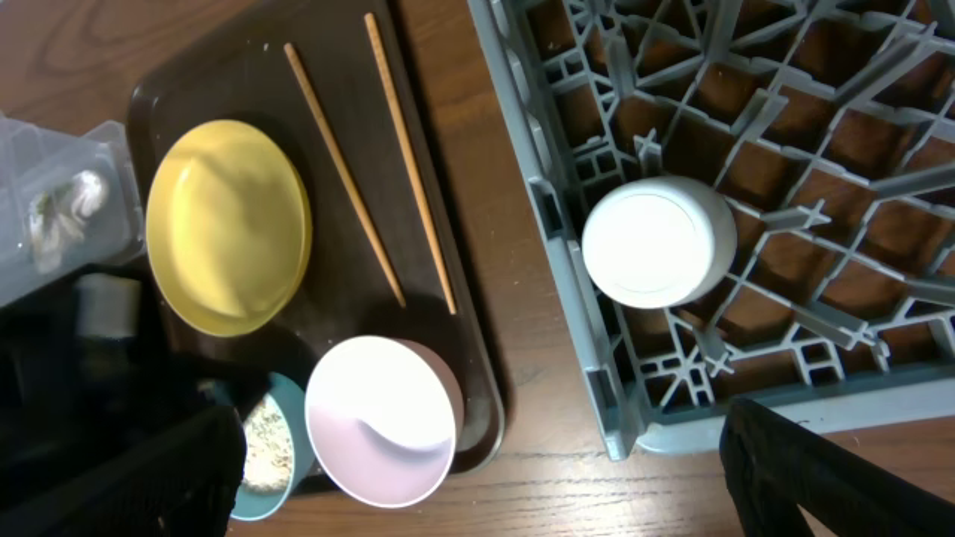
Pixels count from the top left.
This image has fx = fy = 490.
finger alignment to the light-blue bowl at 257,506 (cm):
left by 17.7, down by 26.9
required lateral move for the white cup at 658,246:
right
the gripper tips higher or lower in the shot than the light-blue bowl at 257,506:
higher
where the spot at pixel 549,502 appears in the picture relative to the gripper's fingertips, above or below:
below
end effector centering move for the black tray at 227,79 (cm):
left by 22.1, up by 4.5
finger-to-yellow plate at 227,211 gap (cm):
41.1
